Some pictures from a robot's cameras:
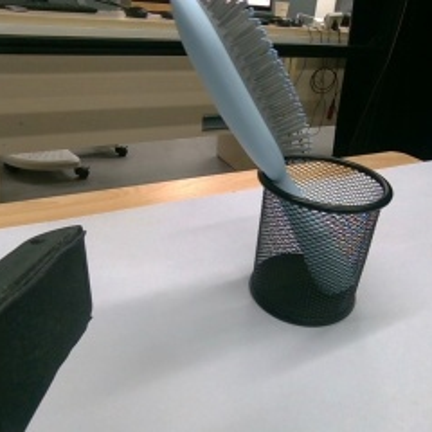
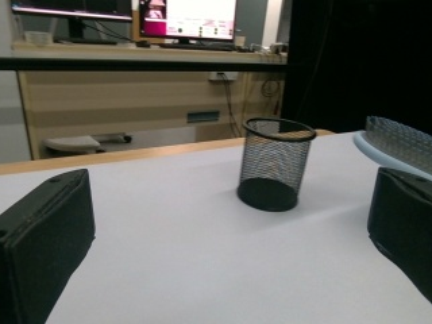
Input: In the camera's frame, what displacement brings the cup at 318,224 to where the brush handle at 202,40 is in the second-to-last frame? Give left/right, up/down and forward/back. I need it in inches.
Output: left 2.6, up 3.5 and back 1.8
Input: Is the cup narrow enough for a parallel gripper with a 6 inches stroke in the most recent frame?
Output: Yep
